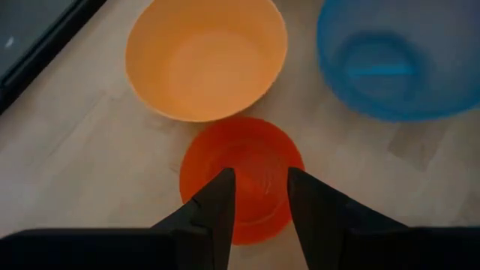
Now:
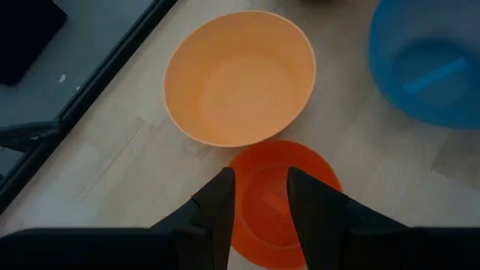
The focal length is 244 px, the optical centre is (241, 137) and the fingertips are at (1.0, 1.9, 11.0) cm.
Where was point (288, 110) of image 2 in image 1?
[257, 86]
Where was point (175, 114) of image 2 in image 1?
[137, 85]
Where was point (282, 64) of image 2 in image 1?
[254, 40]
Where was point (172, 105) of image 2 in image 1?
[134, 75]
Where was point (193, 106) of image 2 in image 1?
[158, 78]
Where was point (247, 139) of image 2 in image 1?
[215, 114]
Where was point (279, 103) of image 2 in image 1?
[248, 80]
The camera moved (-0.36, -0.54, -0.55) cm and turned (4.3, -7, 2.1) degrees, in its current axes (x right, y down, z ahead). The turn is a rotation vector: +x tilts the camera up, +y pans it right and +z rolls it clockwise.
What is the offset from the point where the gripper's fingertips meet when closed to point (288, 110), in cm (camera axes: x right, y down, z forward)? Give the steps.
In image 1: (257, 86)
Lens distortion: small
Corrected for the turn = (257, 86) rotated by (-4.3, 7, -2.1) degrees = (285, 103)
Parallax in y = 103 - 110 = -7 px, too small to triangulate
Estimated depth: about 28.4 cm
Right of the camera = (x - centre x) * depth / focal length = (288 - 241) * 28.4 / 244 = 5.5 cm
Down from the camera = (y - centre y) * depth / focal length = (110 - 137) * 28.4 / 244 = -3.1 cm
Offset = (right, down, depth) - fingertips = (5.5, -3.1, 28.4) - (1.0, 1.9, 11.0) = (4.5, -5.0, 17.4) cm
Between the fingers? no
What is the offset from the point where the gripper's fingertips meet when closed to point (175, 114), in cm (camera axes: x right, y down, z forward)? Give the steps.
In image 1: (137, 85)
Lens distortion: small
Corrected for the turn = (137, 85) rotated by (-4.3, 7, -2.1) degrees = (170, 109)
Parallax in x = 170 - 175 = -5 px, too small to triangulate
Estimated depth: about 26.4 cm
Right of the camera: about -7.3 cm
Down from the camera: about -2.5 cm
Offset = (right, down, depth) - fingertips = (-7.3, -2.5, 26.4) - (1.0, 1.9, 11.0) = (-8.3, -4.4, 15.4) cm
Between the fingers? no
